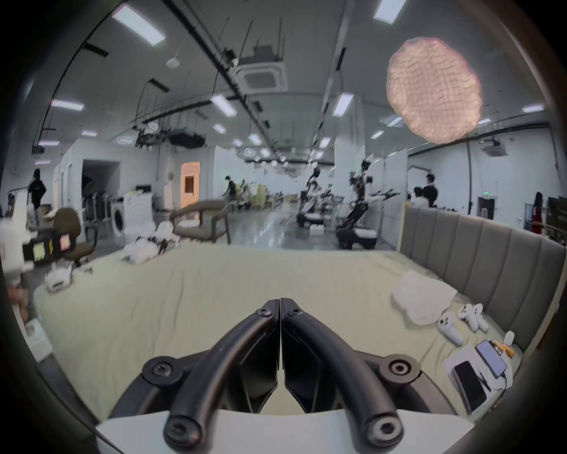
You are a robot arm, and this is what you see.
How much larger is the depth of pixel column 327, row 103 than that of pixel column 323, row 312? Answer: 15.8 feet
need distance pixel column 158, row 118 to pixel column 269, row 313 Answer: 23.2 feet
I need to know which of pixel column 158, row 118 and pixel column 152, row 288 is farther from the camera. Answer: Pixel column 158, row 118
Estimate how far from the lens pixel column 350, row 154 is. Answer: 17.9 feet
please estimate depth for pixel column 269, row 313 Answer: 0.3 feet
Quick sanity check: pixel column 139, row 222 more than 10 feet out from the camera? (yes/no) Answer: No
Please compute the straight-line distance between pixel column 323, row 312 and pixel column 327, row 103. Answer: 23.7 feet
